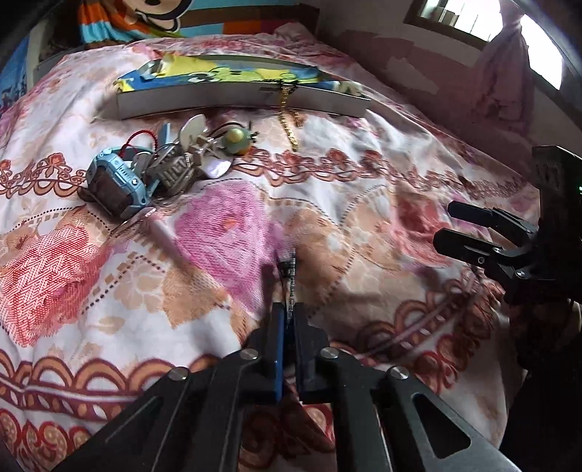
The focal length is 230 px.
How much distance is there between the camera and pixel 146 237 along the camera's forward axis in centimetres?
10.2

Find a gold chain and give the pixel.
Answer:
[288, 118]

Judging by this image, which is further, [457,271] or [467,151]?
[467,151]

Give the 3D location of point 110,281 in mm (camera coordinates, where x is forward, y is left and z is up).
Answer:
(83, 88, -20)

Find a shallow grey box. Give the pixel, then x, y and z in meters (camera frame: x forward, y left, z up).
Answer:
[231, 103], at (0.234, 0.070, 0.161)

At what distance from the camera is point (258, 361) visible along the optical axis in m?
0.07

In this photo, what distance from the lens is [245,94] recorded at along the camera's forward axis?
0.744 feet

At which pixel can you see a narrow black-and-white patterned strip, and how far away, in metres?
(290, 275), 0.123 metres

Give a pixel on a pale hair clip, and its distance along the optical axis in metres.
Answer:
[192,143], 0.144 metres

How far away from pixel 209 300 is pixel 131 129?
22.7 centimetres

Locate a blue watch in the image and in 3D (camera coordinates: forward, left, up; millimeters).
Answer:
(116,184), at (115, 116, 37)

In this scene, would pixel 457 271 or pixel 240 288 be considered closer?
pixel 240 288

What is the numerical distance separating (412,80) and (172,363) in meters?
1.28

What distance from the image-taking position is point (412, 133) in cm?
32.5

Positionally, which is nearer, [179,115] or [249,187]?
[249,187]

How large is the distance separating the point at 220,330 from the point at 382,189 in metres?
0.19

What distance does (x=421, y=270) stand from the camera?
0.460 ft

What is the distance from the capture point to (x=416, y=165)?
279mm

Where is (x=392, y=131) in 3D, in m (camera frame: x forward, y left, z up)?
(0.318, -0.167, 0.176)

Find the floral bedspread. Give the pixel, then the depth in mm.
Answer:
(364, 180), 205 mm

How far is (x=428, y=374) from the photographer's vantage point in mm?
81

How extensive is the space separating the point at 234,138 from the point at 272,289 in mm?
119

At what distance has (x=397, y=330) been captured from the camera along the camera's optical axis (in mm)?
97
